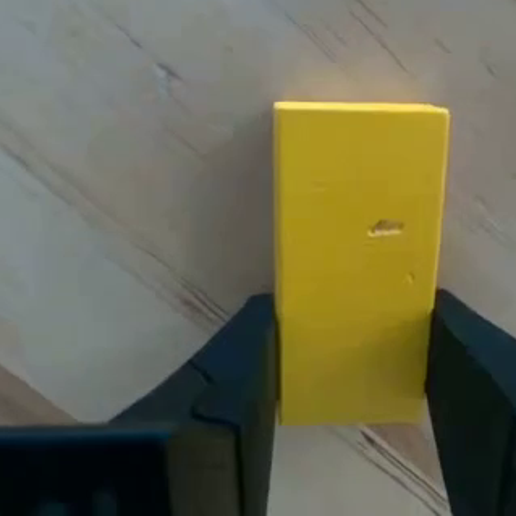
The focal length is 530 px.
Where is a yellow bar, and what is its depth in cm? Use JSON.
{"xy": [358, 151], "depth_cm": 7.9}
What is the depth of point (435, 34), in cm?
8.5
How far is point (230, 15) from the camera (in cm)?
8.3
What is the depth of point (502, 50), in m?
0.086
